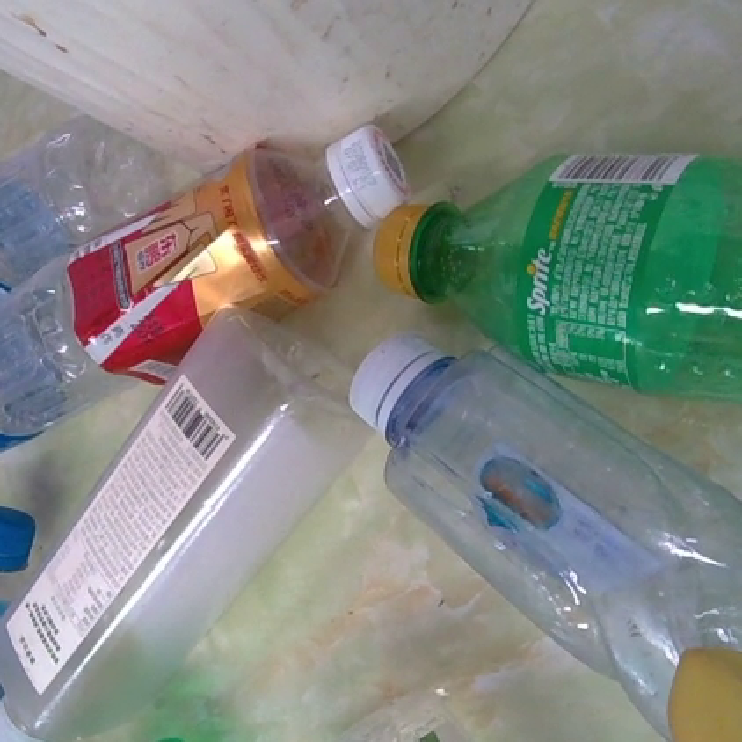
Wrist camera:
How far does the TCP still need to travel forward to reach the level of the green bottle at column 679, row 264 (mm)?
About 83 millimeters.

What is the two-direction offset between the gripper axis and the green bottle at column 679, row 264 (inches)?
Right by 3.1 inches and up by 1.6 inches.

